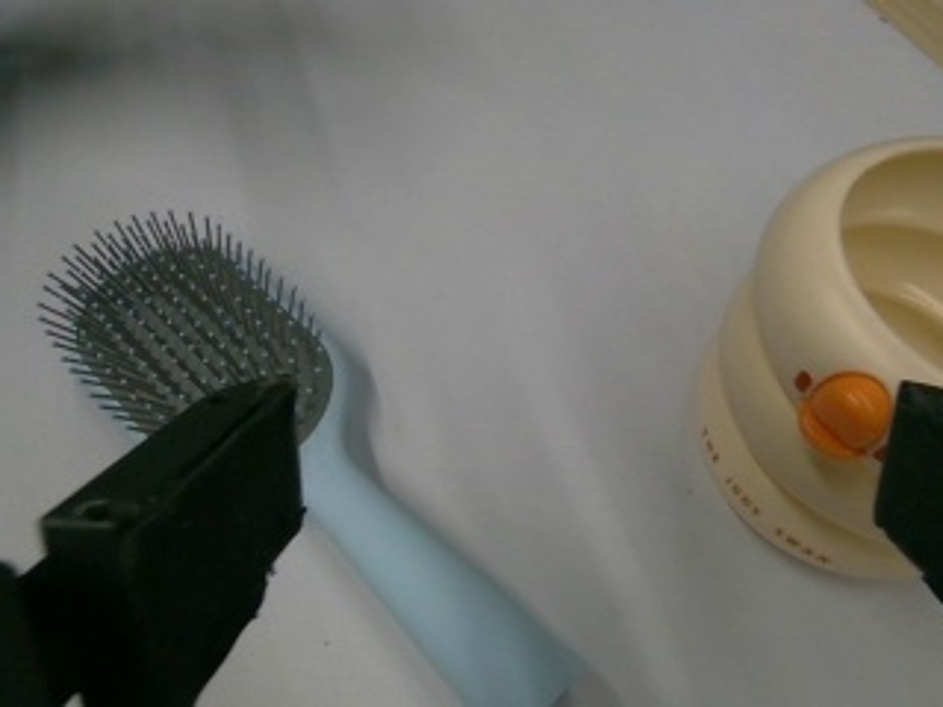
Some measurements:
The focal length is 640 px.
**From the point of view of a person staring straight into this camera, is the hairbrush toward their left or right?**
right

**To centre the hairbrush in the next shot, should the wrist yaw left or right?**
left

